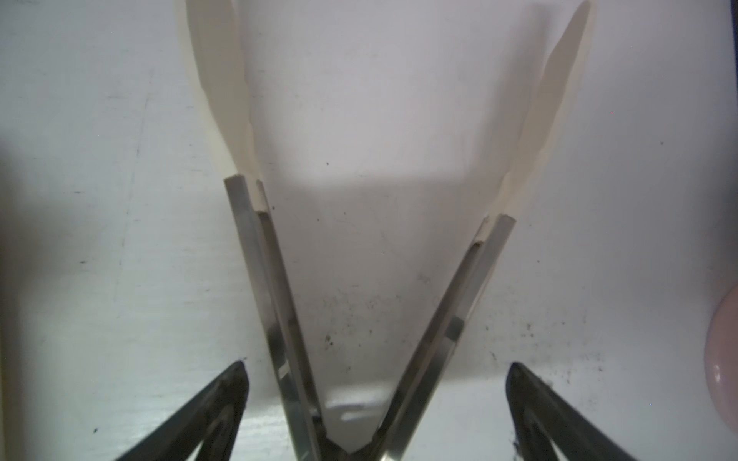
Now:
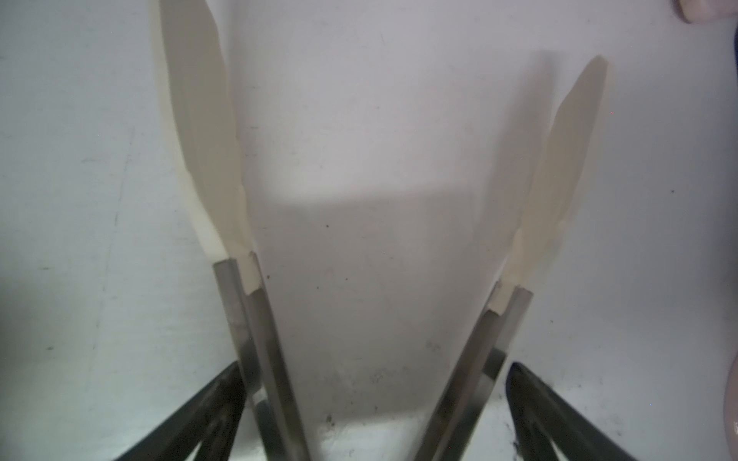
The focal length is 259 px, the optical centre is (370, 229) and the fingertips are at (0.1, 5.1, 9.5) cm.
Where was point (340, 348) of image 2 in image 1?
[338, 276]
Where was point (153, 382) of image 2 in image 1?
[172, 297]
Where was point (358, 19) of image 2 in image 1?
out of view
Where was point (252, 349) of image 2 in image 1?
[260, 259]
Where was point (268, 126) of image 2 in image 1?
[274, 70]
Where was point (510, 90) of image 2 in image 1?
[504, 42]
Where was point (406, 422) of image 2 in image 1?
[398, 345]
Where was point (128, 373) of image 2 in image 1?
[149, 287]
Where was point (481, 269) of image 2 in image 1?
[471, 209]
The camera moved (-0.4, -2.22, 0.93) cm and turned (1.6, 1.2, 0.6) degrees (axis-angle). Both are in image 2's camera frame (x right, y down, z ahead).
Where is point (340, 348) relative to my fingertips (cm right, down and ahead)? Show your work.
Match in image 1: (338, 276)
Lens distortion: small
Without the rotation = (338, 276) rotated by (-1.6, -1.2, -0.6) degrees = (333, 284)
Disparity in y = 284 - 348 = -64 px
Pixels from centre = 284 - 229 = 55 px
Depth = (focal length × move down - pixels from centre × move ahead) / disparity = (259 × (-2.22) - 55 × 0.93) / (-64) = (-574.98 - 51.15) / (-64) = -626.13 / (-64) = 9.8 cm
Right of the camera ≈ -1.1 cm
Down from the camera ≈ 4.2 cm
From the fingertips = (right, down, depth) - fingertips = (-1.1, 4.2, 9.8) - (0.1, 5.1, 9.5) = (-1.2, -0.9, 0.3) cm
Is that point where the fingertips would close? maybe
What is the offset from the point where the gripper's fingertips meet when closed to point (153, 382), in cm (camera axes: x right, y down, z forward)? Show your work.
Match in image 1: (172, 297)
Lens distortion: small
Without the rotation = (172, 297) rotated by (-1.6, -1.2, -0.6) degrees = (162, 308)
Disparity in y = 308 - 382 = -74 px
Pixels from centre = 308 - 229 = 79 px
Depth = (focal length × move down - pixels from centre × move ahead) / disparity = (259 × (-2.22) - 79 × 0.93) / (-74) = (-574.98 - 73.47) / (-74) = -648.45 / (-74) = 8.8 cm
Right of the camera ≈ -7.4 cm
Down from the camera ≈ 4.9 cm
From the fingertips = (right, down, depth) - fingertips = (-7.4, 4.9, 8.8) - (0.1, 5.1, 9.5) = (-7.5, -0.2, -0.7) cm
Is that point where the fingertips would close? no
